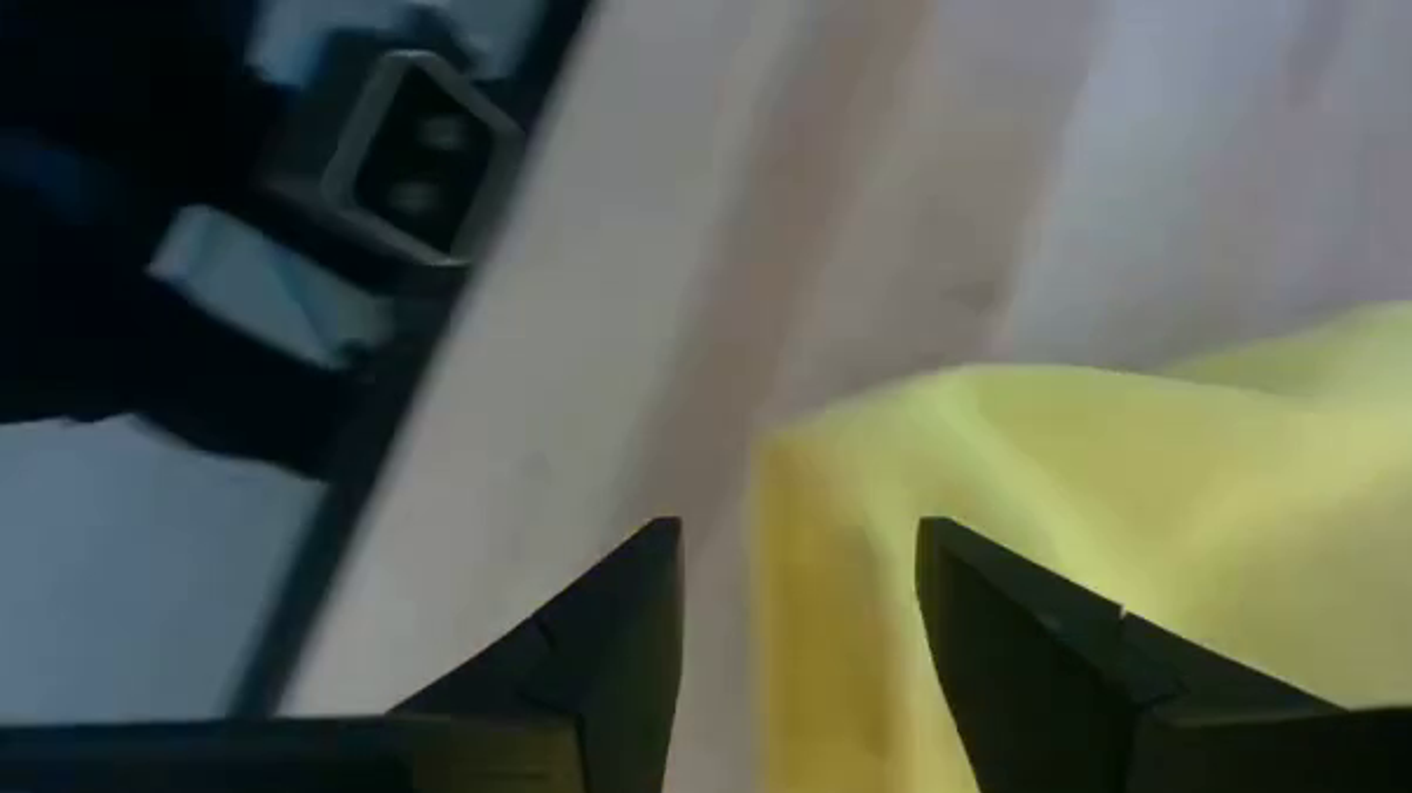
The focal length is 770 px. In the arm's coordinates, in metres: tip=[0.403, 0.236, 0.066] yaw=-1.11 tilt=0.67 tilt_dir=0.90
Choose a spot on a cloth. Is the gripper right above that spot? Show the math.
Cloth: pixel (1253, 489)
Spot straight below the gripper: (884, 572)
Error right in the image: about 0.074 m
Error up in the image: about 0.016 m
Image right, in the arm's axes = (cos(yaw), sin(yaw)) = (cos(-1.11), sin(-1.11)) = (0.445, -0.896)
Image up, in the arm's axes = (-sin(yaw), cos(yaw)) = (0.896, 0.445)
Move = error right * image right + error up * image up = 0.074 * (0.445, -0.896) + 0.016 * (0.896, 0.445) = (0.047, -0.059) m
Target = tip + move = (0.403, 0.236) + (0.047, -0.059) = (0.450, 0.177) m
Length of the move = sqrt(0.047^2 + (-0.059)^2) = 0.075 m
Lined up (within 0.02 m)? 0.075 >= 0.02, so no
